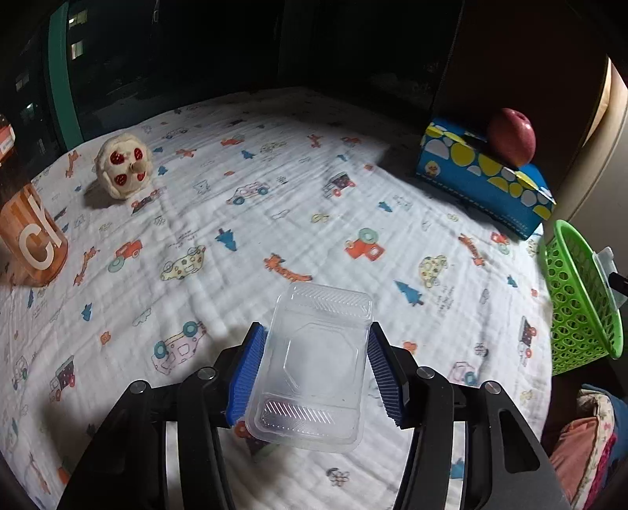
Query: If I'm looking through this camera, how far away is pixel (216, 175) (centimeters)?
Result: around 27.9 cm
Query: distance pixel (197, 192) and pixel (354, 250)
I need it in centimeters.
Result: around 19.4 cm
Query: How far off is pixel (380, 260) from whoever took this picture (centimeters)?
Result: around 22.0 cm
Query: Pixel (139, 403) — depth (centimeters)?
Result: around 5.2 cm
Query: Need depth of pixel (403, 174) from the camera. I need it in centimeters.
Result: around 32.1 cm
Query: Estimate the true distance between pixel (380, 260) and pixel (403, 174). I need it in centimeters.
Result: around 18.0 cm
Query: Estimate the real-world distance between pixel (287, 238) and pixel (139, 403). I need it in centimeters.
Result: around 18.8 cm
